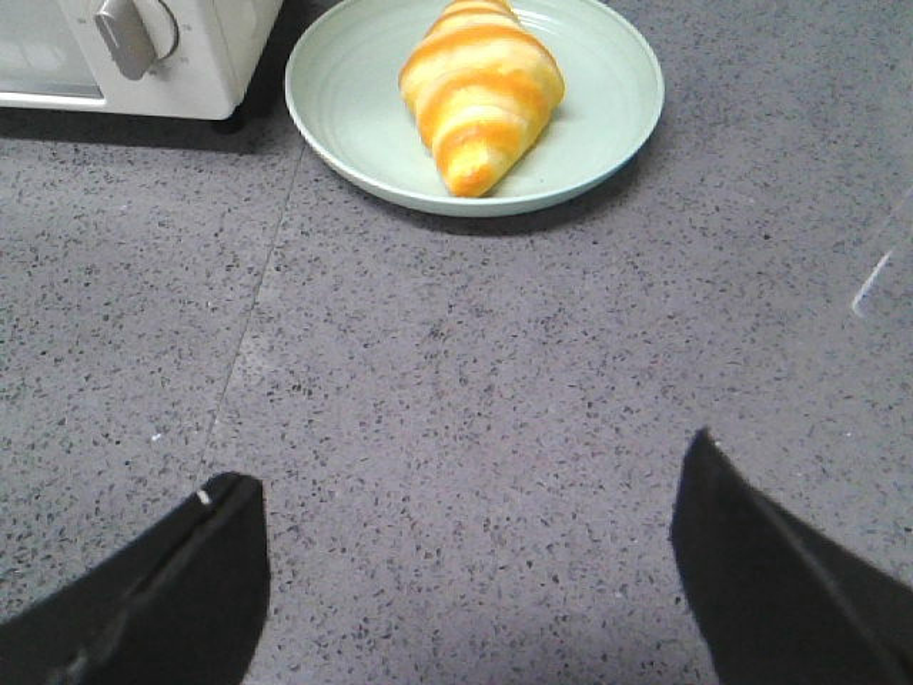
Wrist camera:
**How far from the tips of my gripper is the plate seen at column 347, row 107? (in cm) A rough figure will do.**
Around 32cm, I'd say.

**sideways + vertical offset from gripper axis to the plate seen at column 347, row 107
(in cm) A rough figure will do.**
Shift 6cm to the left and 5cm up.

